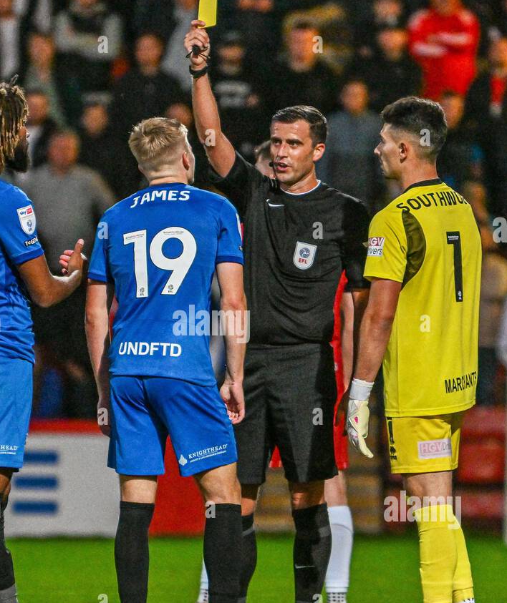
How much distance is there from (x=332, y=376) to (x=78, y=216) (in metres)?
13.6

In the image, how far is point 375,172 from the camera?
89.4 ft

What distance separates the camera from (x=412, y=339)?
1272 centimetres

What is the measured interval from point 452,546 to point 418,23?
58.7ft

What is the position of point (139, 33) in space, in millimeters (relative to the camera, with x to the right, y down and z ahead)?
(-1088, -2558, 29368)

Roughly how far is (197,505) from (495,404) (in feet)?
14.1

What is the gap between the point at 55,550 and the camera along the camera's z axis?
908 inches

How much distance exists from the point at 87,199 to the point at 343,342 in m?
12.4

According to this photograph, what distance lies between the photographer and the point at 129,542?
12.2 m

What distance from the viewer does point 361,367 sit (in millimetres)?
12551

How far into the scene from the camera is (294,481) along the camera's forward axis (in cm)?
1290

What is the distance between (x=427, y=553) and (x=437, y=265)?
1180 millimetres

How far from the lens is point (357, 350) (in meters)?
12.9

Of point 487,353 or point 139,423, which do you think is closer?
point 139,423

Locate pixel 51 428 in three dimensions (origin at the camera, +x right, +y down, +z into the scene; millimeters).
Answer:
(-1631, 1022, 24794)

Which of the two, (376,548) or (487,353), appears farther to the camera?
(376,548)

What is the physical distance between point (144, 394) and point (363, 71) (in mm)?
16912

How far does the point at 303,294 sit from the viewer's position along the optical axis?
43.0 ft

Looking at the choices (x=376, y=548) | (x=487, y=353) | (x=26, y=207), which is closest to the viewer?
(x=26, y=207)

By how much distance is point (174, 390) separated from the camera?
12.2 m

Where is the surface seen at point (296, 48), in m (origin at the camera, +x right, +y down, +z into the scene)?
(0.39, -2.29, 27.88)

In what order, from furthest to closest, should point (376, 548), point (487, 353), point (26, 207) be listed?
point (376, 548) → point (487, 353) → point (26, 207)

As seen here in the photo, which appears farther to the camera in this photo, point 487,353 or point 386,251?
point 487,353
